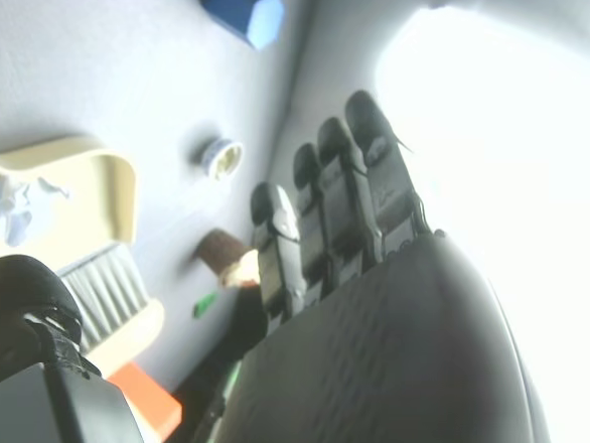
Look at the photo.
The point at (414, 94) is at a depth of 30 centimetres.
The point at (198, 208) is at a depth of 36 centimetres.
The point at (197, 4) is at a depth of 21 centimetres.
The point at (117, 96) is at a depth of 20 centimetres.
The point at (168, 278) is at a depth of 39 centimetres.
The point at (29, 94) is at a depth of 16 centimetres.
